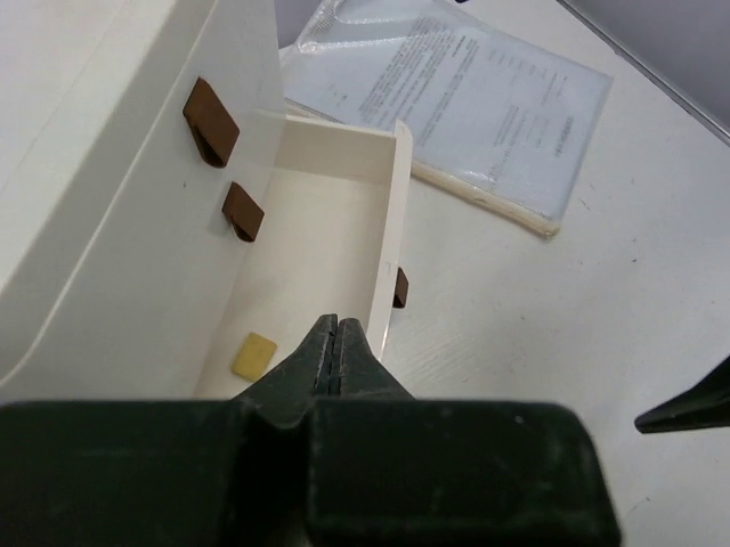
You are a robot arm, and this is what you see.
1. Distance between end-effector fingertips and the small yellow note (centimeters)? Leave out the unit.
20.7
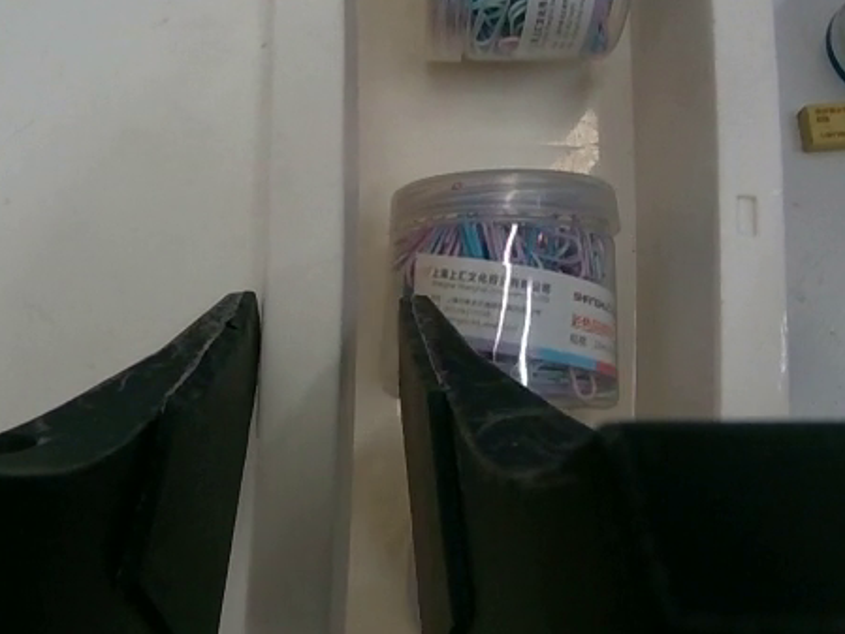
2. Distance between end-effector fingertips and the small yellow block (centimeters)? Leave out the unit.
33.3
